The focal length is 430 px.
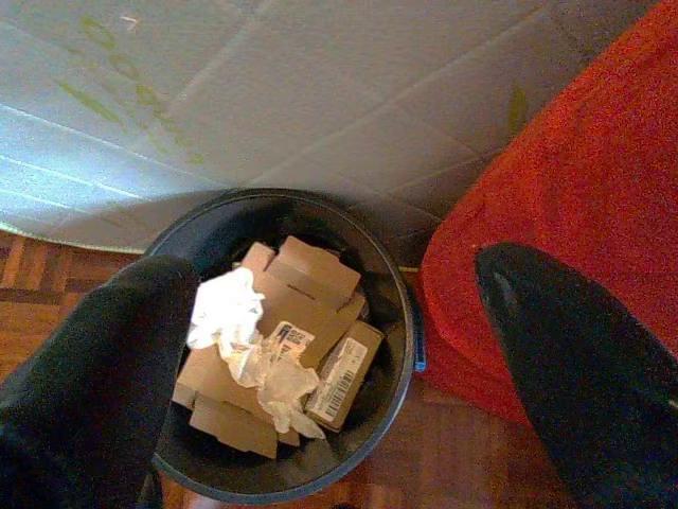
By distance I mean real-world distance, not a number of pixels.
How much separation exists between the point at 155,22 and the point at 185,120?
0.093 meters

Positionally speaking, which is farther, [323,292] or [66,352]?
[323,292]

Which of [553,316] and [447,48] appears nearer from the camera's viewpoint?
[553,316]

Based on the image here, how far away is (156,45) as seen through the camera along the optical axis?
0.226 metres

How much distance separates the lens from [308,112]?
28.6cm

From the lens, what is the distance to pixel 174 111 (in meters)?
0.291

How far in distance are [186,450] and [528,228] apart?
388 mm

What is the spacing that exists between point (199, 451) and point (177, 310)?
41.4 cm

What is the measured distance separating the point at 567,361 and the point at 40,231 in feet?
2.510

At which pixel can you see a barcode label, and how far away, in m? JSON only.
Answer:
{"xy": [345, 376], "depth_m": 0.513}

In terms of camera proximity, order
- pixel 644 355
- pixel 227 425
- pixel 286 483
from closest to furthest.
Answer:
pixel 644 355 → pixel 286 483 → pixel 227 425

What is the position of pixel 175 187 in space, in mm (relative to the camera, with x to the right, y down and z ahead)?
(-161, -65, 427)

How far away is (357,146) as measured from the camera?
33.5 cm

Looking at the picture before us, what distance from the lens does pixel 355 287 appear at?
0.535m

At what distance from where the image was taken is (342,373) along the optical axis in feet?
1.684

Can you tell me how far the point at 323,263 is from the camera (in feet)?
1.705

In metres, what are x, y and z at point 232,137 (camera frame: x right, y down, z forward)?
(-0.079, -0.087, 0.324)

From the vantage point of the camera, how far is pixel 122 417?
0.067 m
